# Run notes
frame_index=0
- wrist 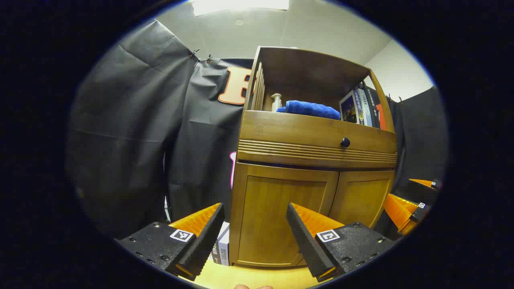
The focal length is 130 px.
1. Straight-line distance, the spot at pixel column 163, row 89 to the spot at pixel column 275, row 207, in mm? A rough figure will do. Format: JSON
{"estimate_mm": 689}
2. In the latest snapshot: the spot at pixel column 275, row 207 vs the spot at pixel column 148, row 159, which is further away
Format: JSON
{"estimate": "spot at pixel column 148, row 159"}
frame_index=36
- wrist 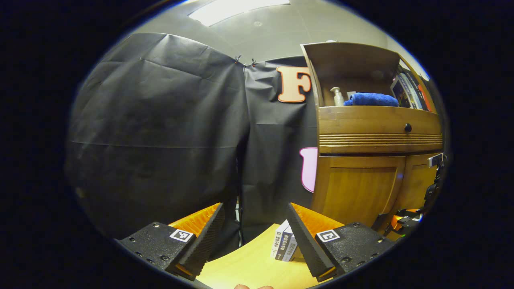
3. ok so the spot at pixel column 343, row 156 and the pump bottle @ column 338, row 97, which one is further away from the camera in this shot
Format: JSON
{"estimate": "pump bottle @ column 338, row 97"}
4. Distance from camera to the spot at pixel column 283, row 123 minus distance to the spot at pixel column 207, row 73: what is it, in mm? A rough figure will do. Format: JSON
{"estimate_mm": 207}
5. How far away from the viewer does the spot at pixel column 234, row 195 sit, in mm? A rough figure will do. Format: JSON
{"estimate_mm": 611}
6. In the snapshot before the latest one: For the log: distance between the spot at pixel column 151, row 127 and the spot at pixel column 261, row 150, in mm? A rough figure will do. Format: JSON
{"estimate_mm": 463}
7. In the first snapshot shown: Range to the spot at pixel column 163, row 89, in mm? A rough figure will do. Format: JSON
{"estimate_mm": 426}
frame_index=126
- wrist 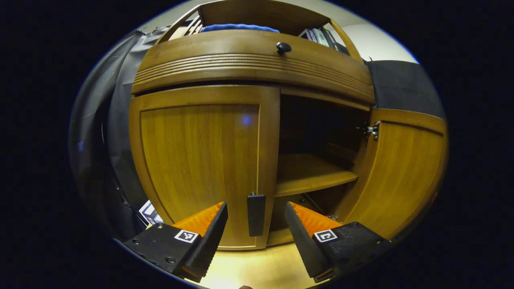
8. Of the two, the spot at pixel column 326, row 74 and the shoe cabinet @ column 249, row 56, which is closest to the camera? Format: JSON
{"estimate": "shoe cabinet @ column 249, row 56"}
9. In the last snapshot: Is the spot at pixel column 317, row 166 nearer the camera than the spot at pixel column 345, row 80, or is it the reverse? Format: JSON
{"estimate": "spot at pixel column 345, row 80"}
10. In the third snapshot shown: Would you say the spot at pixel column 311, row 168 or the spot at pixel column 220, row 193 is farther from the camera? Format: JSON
{"estimate": "spot at pixel column 311, row 168"}
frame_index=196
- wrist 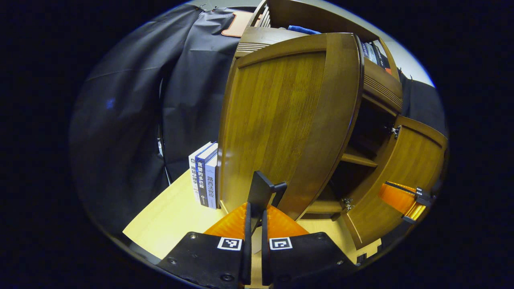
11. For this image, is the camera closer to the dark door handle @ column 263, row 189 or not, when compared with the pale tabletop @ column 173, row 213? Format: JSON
{"estimate": true}
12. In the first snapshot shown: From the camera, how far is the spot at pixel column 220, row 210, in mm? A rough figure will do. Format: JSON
{"estimate_mm": 128}
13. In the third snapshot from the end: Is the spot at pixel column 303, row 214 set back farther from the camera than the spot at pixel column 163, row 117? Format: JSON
{"estimate": false}
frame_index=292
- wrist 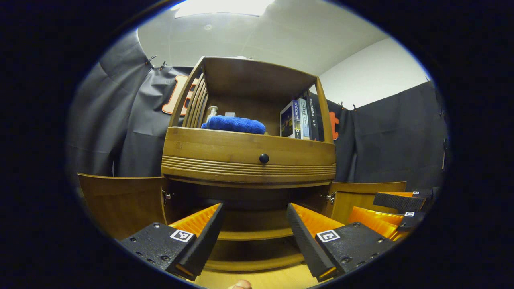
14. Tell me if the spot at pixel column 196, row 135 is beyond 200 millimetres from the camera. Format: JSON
{"estimate": true}
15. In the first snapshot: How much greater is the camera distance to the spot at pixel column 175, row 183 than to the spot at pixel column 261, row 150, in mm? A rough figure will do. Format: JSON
{"estimate_mm": 215}
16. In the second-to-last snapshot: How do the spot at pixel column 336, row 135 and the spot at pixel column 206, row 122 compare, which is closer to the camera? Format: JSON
{"estimate": "spot at pixel column 336, row 135"}
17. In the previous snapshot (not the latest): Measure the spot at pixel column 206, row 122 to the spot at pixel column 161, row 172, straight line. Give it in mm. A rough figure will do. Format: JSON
{"estimate_mm": 431}
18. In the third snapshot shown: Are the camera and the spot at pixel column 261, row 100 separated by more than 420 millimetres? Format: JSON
{"estimate": false}
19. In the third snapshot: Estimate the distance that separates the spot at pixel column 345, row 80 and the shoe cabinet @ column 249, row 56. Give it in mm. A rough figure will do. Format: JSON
{"estimate_mm": 194}
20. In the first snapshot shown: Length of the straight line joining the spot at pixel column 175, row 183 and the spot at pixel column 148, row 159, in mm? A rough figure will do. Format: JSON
{"estimate_mm": 209}
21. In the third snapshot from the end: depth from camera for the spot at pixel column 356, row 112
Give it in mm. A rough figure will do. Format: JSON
{"estimate_mm": 283}
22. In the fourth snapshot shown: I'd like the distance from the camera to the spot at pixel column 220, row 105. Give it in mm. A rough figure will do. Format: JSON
{"estimate_mm": 634}
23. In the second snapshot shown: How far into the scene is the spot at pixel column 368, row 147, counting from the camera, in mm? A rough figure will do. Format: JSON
{"estimate_mm": 237}
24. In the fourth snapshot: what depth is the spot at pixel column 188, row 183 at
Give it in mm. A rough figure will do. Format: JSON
{"estimate_mm": 554}
